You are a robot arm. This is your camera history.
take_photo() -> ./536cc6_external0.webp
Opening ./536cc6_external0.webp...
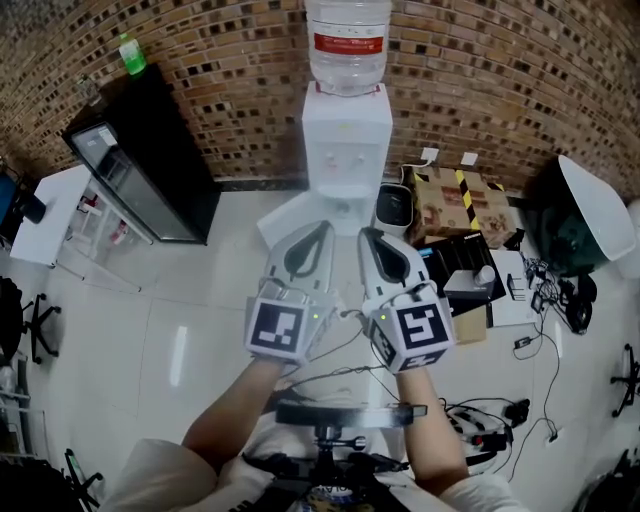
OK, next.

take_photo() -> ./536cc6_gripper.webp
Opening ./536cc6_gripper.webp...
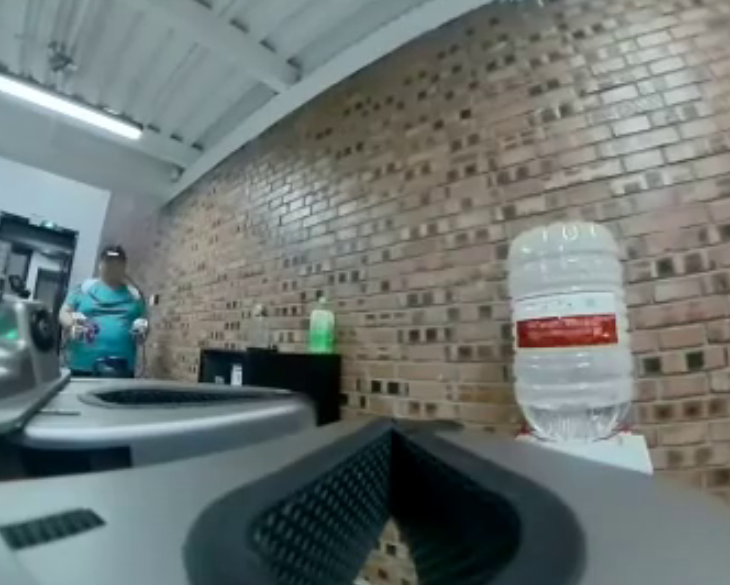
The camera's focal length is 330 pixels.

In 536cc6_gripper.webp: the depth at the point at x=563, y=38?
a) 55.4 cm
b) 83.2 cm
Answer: b
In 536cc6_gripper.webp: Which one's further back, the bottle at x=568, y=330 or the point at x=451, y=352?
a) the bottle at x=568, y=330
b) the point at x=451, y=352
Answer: b
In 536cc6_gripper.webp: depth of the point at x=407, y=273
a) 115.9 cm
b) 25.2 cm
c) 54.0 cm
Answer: a
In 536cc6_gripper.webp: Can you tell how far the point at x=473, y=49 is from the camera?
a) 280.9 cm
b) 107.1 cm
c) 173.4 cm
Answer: b
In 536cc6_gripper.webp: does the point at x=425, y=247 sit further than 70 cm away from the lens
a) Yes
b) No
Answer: a
